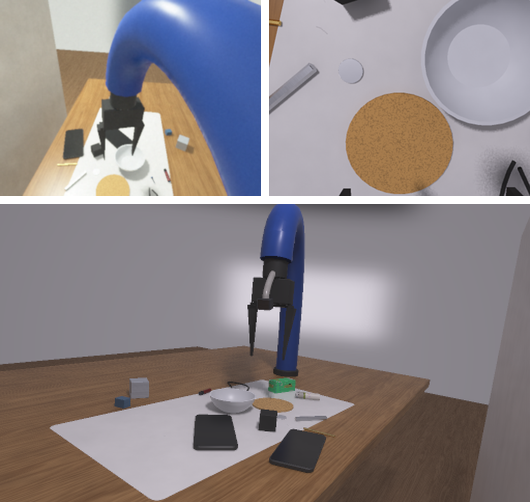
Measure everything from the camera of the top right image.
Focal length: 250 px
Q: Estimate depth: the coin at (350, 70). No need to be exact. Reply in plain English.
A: The coin at (350, 70) lies at roughly 9 in from the camera.
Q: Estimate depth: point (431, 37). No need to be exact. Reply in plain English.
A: Point (431, 37) lies at roughly 8 in from the camera.
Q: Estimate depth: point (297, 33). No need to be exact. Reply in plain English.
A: Point (297, 33) lies at roughly 9 in from the camera.
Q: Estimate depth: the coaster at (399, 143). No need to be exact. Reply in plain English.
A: The coaster at (399, 143) lies at roughly 10 in from the camera.
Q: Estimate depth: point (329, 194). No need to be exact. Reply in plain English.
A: Point (329, 194) lies at roughly 10 in from the camera.
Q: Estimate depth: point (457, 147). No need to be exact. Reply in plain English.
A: Point (457, 147) lies at roughly 10 in from the camera.
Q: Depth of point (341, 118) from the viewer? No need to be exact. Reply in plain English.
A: Seen from the camera, point (341, 118) lies at a depth of 10 in.
